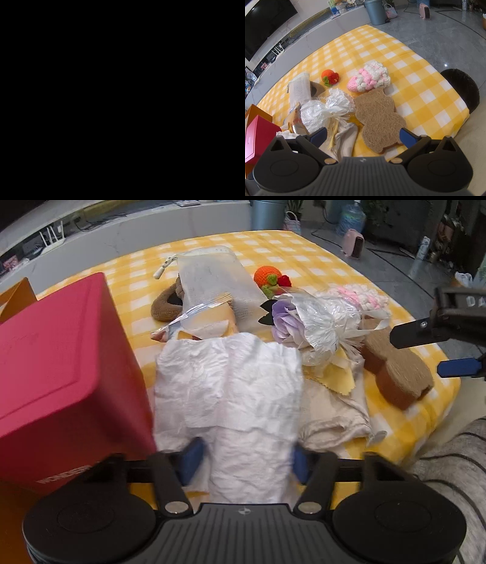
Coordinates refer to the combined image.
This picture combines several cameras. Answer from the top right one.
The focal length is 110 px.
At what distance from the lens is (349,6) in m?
1.200

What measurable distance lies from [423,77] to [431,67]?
0.142 feet

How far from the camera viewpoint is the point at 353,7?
3.992 ft

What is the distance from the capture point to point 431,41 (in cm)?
84.5

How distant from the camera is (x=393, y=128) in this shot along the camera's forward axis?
0.182 m

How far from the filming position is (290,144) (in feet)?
0.242

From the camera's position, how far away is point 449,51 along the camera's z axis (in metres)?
0.720

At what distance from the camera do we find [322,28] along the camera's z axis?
1.245 m

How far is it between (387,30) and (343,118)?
1.337 meters

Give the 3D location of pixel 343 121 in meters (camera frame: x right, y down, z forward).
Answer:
(-0.040, 0.040, 0.220)

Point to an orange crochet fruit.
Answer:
(330,77)

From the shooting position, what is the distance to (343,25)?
132.1 centimetres

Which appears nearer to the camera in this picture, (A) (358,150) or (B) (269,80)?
(A) (358,150)

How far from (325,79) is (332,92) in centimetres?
9.3

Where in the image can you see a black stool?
(461, 88)

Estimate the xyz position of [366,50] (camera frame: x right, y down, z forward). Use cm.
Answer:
(0.9, -17.2, 34.9)

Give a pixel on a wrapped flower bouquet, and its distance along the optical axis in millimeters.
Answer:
(329, 108), 210 millimeters

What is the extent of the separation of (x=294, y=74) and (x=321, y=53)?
167mm

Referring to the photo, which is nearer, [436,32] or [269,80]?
[436,32]

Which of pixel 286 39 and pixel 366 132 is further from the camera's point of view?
pixel 286 39

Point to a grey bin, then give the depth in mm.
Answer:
(375, 12), 1127 mm
